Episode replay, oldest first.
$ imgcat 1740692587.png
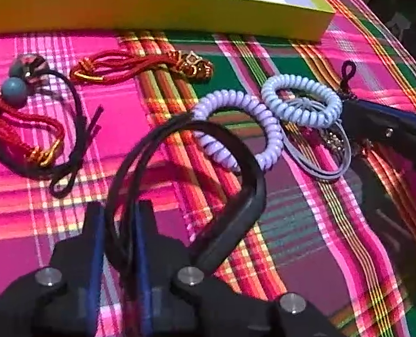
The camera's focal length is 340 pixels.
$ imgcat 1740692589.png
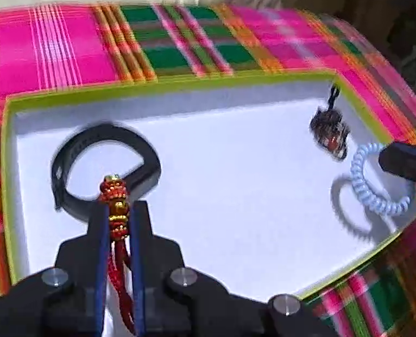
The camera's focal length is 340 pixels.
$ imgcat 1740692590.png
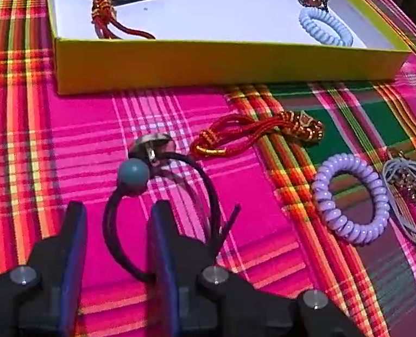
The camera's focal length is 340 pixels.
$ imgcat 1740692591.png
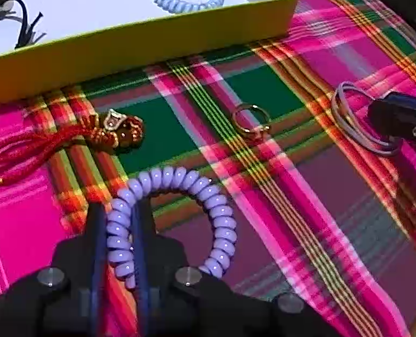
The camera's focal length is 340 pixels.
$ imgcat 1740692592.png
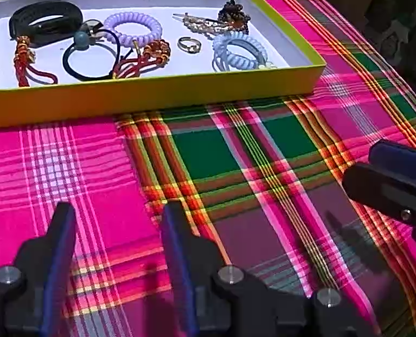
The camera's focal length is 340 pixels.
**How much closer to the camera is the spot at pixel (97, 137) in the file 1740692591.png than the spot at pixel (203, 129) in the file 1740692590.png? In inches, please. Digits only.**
1

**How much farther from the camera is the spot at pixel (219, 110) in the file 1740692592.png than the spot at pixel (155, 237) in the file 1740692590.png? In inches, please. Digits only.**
6

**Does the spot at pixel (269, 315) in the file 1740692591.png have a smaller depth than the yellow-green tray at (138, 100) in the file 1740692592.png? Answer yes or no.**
yes

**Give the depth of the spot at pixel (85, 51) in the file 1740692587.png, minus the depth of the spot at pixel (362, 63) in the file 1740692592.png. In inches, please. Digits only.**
-8

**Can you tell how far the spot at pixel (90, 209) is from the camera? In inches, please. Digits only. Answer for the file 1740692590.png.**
5

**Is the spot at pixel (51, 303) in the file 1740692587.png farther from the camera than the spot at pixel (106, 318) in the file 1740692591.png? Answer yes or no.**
no

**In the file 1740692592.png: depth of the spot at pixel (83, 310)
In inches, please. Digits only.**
6

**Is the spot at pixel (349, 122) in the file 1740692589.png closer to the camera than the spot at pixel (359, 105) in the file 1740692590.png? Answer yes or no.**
no

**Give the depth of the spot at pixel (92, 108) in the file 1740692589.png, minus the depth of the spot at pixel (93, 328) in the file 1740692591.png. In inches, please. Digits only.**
5

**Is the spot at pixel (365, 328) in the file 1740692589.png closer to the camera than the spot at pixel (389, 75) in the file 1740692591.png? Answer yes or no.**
yes

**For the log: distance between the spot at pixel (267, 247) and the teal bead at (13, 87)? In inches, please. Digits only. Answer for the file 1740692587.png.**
5

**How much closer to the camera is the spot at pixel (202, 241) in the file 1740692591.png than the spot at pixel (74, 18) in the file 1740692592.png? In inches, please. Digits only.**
4

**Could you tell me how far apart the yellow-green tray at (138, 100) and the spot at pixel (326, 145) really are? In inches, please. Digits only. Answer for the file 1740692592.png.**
6

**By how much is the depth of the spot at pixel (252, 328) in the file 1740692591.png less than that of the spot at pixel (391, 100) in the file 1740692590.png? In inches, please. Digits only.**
7

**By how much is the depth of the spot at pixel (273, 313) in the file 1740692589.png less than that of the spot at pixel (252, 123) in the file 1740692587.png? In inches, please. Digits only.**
5

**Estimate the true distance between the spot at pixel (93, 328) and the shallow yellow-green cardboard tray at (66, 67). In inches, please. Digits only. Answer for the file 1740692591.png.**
5

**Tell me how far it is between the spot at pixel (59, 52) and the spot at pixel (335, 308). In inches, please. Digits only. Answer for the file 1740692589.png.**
11

